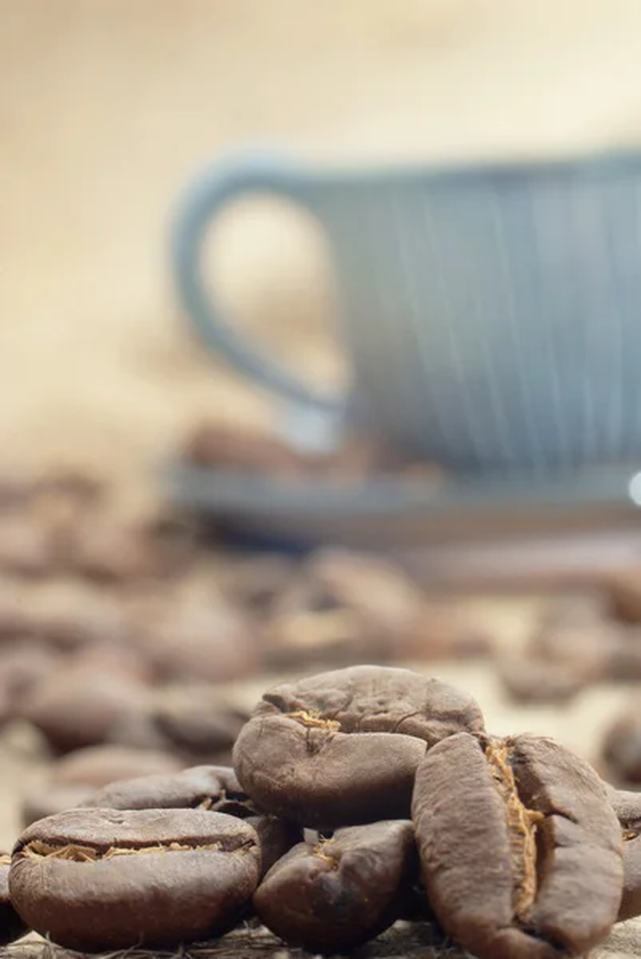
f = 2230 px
How wide does the hand have to open to take the roasted coffee bean at (346, 744)? In inches, please. Answer: For the roasted coffee bean at (346, 744), the width is 0.3 inches.
Please estimate the real-world length of the coffee bean crack at (117, 851), taking its longest visible dimension. In inches, please. Answer: The estimated length of the coffee bean crack at (117, 851) is 0.4 inches.
Give an estimate of the overall length of the roasted coffee bean at (346, 744). In inches, please. Answer: In real life, the roasted coffee bean at (346, 744) is about 0.5 inches long.
distance the coffee bean crack at (117, 851) and the roasted coffee bean at (346, 744)
In inches, please. Answer: The distance separating the coffee bean crack at (117, 851) and the roasted coffee bean at (346, 744) is roughly 0.5 inches.
